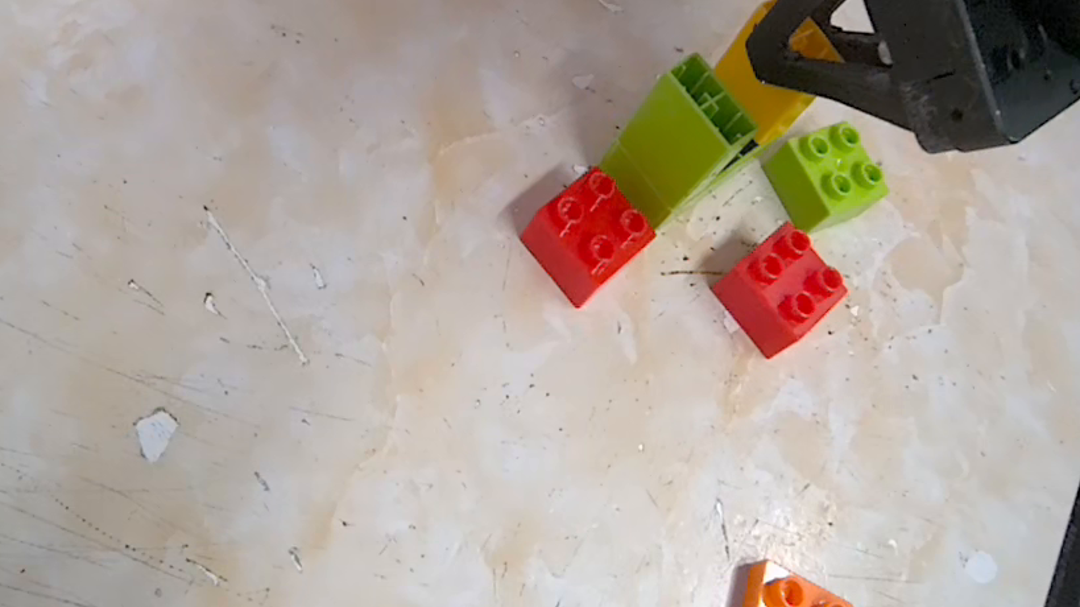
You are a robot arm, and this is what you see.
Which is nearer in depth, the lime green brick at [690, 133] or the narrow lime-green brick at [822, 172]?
Should be the lime green brick.
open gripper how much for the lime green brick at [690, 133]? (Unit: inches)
roughly 1.8 inches
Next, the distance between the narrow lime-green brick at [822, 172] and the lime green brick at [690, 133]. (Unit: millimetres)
It's about 82 millimetres.
